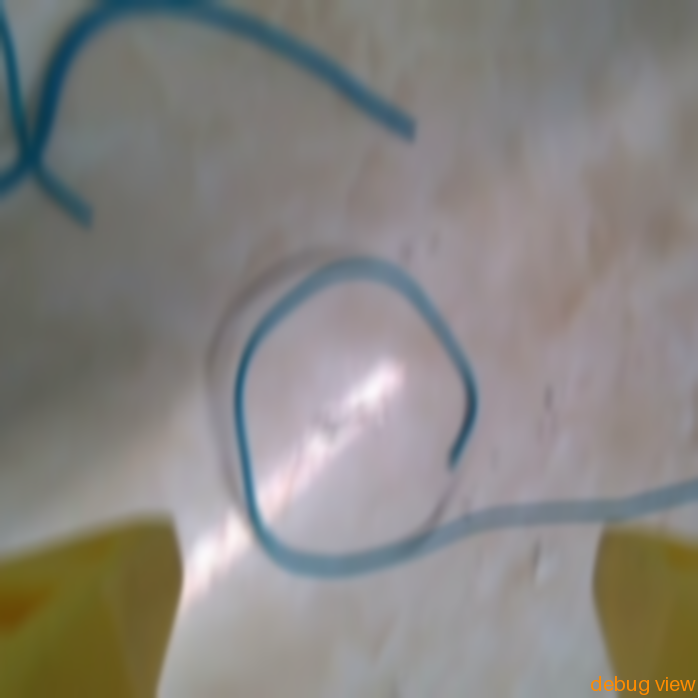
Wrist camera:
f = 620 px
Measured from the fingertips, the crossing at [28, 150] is 10.2cm away.
